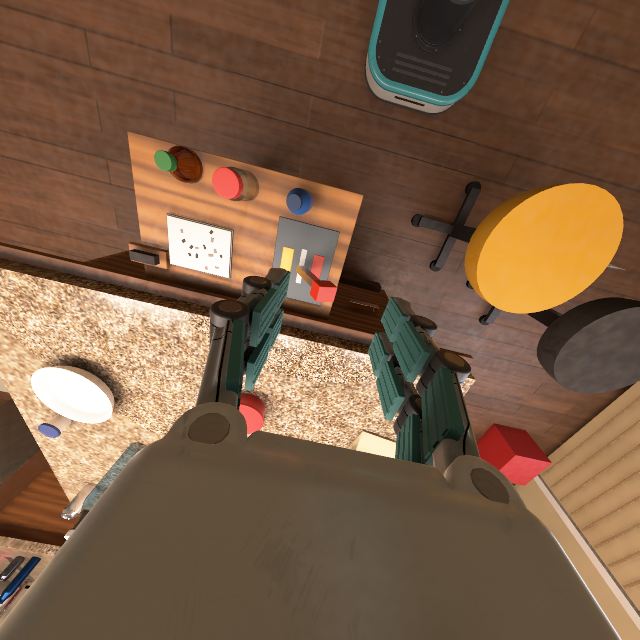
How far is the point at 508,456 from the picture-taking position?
1.914 m

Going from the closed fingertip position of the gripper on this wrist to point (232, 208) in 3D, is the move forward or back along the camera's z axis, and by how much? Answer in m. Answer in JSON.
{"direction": "forward", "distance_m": 0.485}

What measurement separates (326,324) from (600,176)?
1.732 m

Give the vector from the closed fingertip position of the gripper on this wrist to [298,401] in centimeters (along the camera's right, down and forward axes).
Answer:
(-8.2, 27.8, 65.8)

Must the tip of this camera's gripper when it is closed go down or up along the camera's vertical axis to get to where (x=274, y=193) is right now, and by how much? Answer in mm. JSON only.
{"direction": "up", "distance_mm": 336}

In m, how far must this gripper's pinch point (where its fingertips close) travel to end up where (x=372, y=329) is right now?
0.855

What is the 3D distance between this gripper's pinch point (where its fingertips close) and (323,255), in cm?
55.6

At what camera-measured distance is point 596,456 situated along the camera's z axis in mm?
1894

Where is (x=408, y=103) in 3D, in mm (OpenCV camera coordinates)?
(404, -987, 1063)

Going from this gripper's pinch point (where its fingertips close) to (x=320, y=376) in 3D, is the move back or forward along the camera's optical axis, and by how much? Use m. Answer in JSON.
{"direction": "forward", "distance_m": 0.599}

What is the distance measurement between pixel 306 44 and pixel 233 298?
1.271 meters

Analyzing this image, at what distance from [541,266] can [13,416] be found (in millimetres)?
4168

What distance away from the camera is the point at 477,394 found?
6.492 feet

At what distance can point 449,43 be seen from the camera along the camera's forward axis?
2.964 feet

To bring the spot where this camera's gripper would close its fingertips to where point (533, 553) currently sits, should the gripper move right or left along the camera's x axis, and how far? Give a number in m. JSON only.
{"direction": "right", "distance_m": 0.030}

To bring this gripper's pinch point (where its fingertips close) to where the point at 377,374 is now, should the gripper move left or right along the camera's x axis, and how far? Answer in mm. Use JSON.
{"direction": "right", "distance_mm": 30}

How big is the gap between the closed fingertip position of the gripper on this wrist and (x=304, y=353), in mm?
572

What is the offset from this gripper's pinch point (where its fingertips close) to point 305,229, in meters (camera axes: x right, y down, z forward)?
(-0.047, -0.254, 0.492)

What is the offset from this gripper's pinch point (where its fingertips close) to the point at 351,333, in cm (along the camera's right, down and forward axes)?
(9.1, 3.8, 58.1)

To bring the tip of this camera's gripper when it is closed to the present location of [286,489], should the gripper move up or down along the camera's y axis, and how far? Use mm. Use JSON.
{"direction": "down", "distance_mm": 25}
